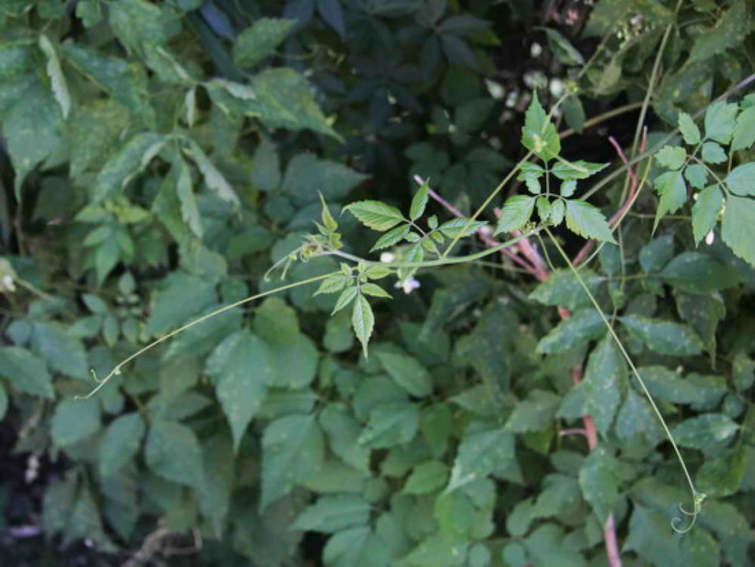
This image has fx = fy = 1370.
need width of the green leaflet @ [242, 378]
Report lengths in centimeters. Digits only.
3.1
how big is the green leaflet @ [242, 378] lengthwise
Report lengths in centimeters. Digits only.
5.5
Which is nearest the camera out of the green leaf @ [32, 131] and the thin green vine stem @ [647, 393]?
thin green vine stem
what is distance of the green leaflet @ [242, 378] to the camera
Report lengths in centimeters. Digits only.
62.9
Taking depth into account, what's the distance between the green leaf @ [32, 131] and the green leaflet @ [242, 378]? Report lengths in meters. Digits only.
0.147
